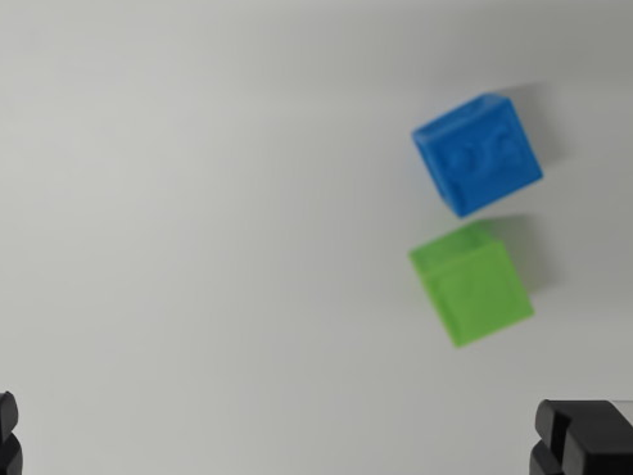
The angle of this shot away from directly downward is 14 degrees.
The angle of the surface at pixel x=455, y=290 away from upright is 88 degrees.
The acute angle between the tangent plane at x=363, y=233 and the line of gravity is 90 degrees.
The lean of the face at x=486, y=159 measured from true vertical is 85 degrees.
